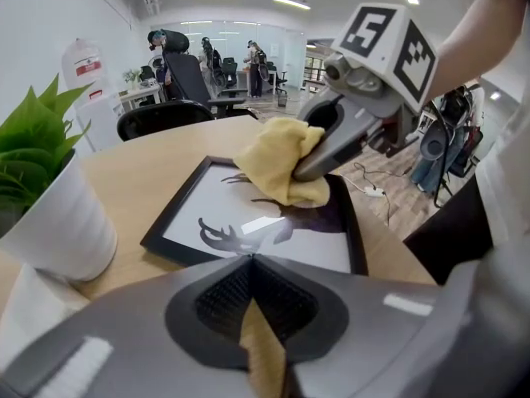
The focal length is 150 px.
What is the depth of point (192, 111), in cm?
53.4
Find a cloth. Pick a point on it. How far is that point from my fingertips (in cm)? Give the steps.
Where the fingertips would meet: pixel (256, 252), depth ≈ 11.0 cm
Cloth: pixel (282, 161), depth ≈ 14.5 cm
Ahead = object depth - fingertip depth = 14.5 - 11.0 = 3.5 cm
Right of the fingertips ≈ 2.8 cm
Down from the fingertips ≈ -7.5 cm
Total distance = √(ahead² + right² + down²) = √(3.5² + 2.8² + (-7.5)²) = 8.7 cm
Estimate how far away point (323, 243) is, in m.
0.123
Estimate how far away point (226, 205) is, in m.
0.158
